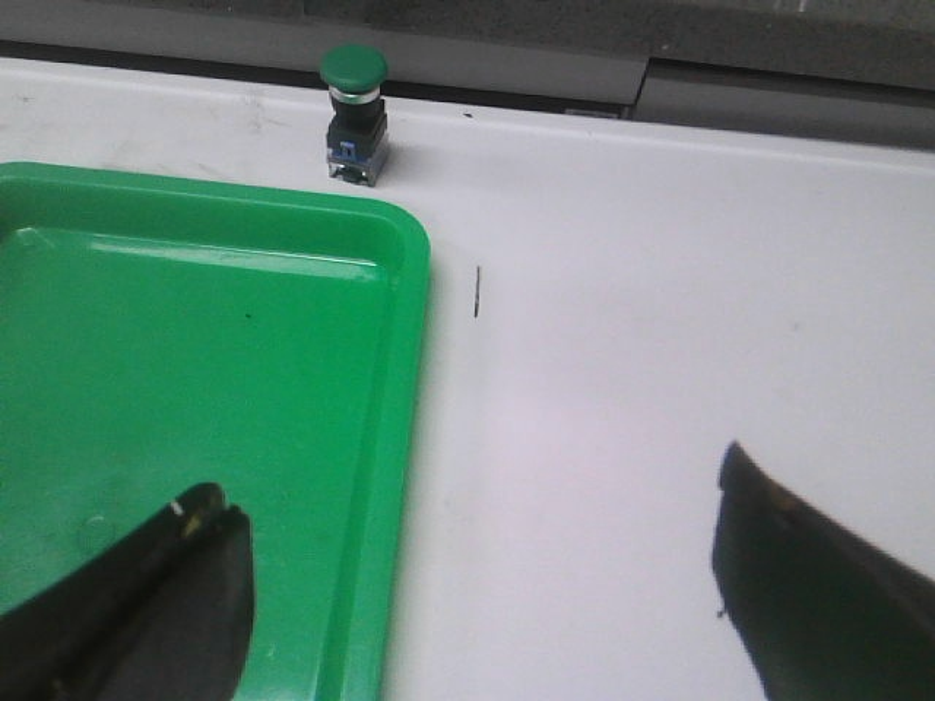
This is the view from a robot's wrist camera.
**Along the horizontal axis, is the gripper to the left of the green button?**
Nope

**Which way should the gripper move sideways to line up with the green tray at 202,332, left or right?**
Left

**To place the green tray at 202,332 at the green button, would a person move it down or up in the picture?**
Up

